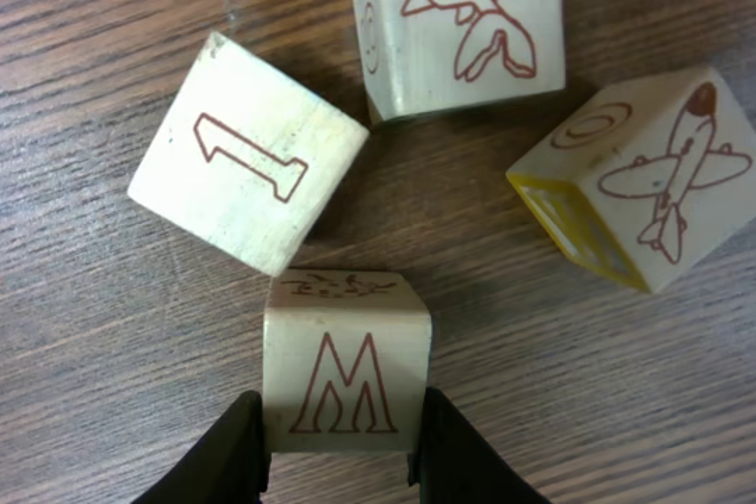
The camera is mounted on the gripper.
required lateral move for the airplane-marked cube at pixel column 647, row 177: right
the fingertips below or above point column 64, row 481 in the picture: above
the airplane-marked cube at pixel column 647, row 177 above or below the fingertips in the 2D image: above
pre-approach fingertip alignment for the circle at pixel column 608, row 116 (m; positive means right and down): 0.053, -0.057
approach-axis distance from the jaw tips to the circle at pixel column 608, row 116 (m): 0.021
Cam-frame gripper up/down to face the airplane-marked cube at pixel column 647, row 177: up
